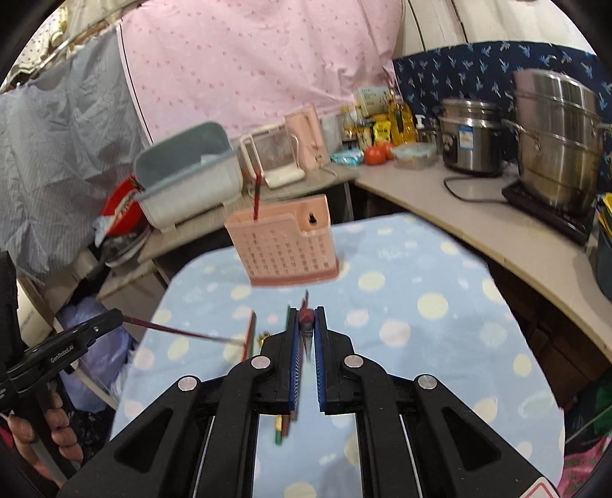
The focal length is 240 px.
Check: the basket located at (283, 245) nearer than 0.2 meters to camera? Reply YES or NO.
NO
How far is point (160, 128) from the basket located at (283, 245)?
0.849 meters
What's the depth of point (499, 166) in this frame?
0.560 meters
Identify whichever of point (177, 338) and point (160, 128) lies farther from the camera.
point (160, 128)
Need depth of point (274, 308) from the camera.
0.418 meters
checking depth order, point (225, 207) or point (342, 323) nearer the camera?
point (342, 323)
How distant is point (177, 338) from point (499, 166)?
1.028 meters
